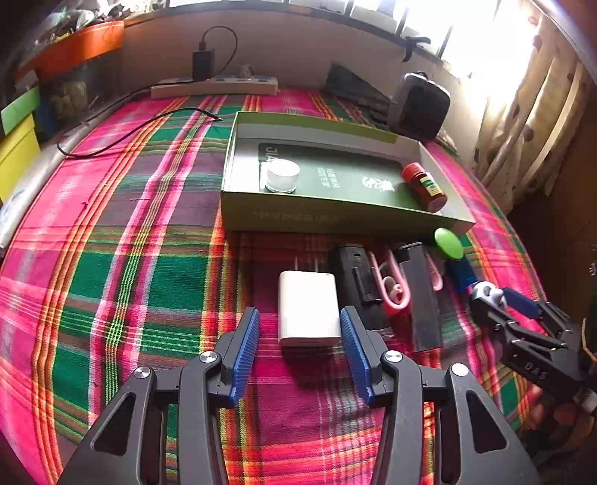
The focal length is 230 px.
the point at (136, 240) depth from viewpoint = 0.138 m
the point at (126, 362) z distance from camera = 0.092 m
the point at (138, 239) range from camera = 0.139 m
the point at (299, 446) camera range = 0.089 m
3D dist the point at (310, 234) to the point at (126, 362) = 0.153 m
